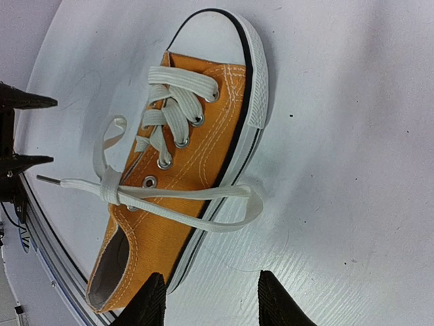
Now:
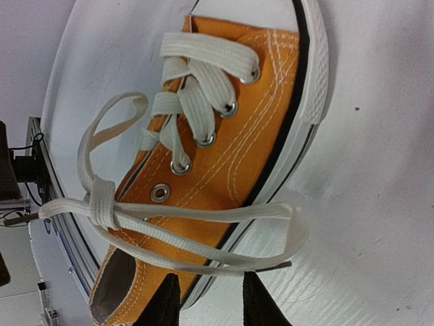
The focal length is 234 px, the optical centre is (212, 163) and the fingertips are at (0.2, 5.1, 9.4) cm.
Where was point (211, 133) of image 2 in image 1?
[186, 137]
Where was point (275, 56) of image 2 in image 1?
[229, 82]
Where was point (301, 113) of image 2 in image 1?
[248, 121]
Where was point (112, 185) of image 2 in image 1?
[117, 173]
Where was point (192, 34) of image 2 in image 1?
[171, 68]
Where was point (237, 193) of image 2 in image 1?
[206, 179]
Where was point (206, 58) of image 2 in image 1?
[181, 85]
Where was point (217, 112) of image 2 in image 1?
[190, 122]
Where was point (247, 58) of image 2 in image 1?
[210, 84]
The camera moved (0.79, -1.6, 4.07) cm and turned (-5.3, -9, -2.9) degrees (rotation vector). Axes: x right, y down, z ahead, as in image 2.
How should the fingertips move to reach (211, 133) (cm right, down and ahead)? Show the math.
In image 1: (186, 137)
Lens distortion: small
Without the rotation = (186, 137) rotated by (5.3, 9, 2.9) degrees = (225, 115)
Parallax in y = 115 - 133 = -18 px
Pixels from centre = 115 - 163 = -48 px
Depth = (focal length * move down - pixels from centre * move ahead) / parallax = (234 * (-1.6) - (-48) * 4.07) / (-18) = (-374.4 - (-195.36)) / (-18) = -179.04 / (-18) = 9.9 cm
Right of the camera = (x - centre x) * depth / focal length = (211 - 212) * 9.9 / 234 = 0.0 cm
Down from the camera = (y - centre y) * depth / focal length = (133 - 163) * 9.9 / 234 = -1.3 cm
Offset = (right, down, depth) - fingertips = (0.0, -1.3, 9.9) - (0.2, 5.1, 9.4) = (-0.2, -6.4, 0.5) cm
Is that point where the fingertips would close? no
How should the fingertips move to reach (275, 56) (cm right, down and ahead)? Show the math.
In image 1: (229, 82)
Lens distortion: too large to triangulate
Depth by eye ≈ 8.6 cm
Right of the camera ≈ 2.6 cm
Down from the camera ≈ -4.4 cm
Offset = (right, down, depth) - fingertips = (2.6, -4.4, 8.6) - (0.2, 5.1, 9.4) = (2.4, -9.5, -0.8) cm
Is that point where the fingertips would close? no
